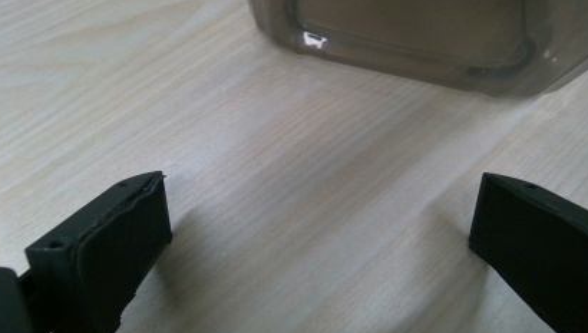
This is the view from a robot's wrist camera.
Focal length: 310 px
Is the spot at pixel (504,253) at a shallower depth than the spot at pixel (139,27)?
Yep
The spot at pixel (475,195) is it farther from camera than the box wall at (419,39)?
Nope
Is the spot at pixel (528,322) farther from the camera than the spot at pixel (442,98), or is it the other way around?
The spot at pixel (442,98)
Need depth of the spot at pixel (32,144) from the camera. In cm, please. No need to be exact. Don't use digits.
Eleven centimetres
